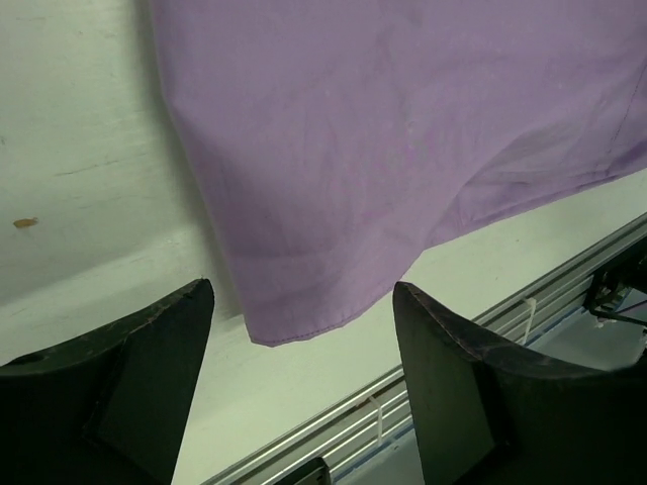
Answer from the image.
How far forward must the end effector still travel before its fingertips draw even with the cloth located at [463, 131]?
12.4 centimeters
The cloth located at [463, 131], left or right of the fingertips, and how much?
right by 9.4 centimeters
